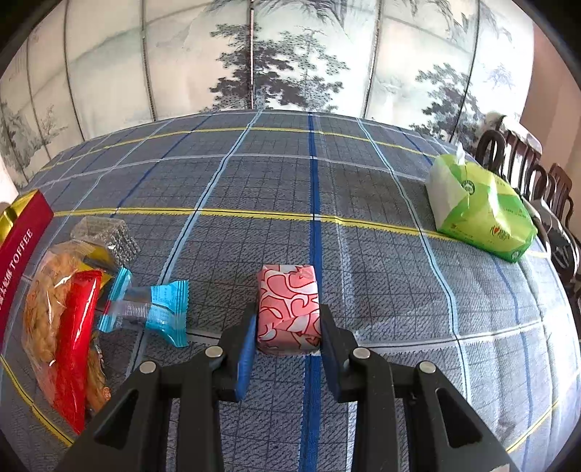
Prompt: Before the grasp: does the pink snack pack fit within a 1cm grip aperture?
Response: no

Prompt: what is distance of the pink snack pack to the camera
No need to be exact.
Response: 10cm

